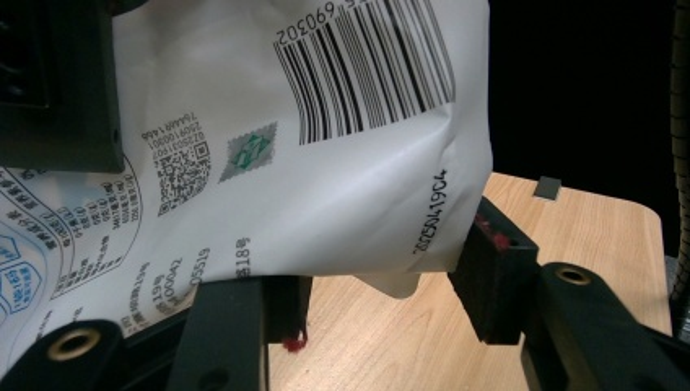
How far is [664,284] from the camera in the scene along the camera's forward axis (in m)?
0.249

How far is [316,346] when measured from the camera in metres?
0.227

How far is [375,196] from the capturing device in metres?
0.061

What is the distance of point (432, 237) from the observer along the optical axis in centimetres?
7.0

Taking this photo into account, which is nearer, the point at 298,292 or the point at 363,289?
the point at 298,292

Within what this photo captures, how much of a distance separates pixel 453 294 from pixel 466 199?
0.684 feet

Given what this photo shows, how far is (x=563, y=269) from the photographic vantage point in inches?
2.74

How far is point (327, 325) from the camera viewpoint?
24.0cm

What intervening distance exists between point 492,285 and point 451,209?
1.9cm

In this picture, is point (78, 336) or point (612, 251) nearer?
point (78, 336)

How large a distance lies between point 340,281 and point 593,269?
19.2cm

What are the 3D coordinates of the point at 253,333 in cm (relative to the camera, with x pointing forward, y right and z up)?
(5.3, -1.4, -2.1)

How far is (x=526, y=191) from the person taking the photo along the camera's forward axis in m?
0.361

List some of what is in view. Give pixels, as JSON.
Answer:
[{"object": "bag", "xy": [326, 163]}]

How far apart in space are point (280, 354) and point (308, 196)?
0.193 metres

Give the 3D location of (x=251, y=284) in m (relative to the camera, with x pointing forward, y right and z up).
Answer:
(0.064, -0.017, -0.016)

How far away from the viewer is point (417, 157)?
0.060m

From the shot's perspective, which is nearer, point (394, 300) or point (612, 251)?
point (394, 300)
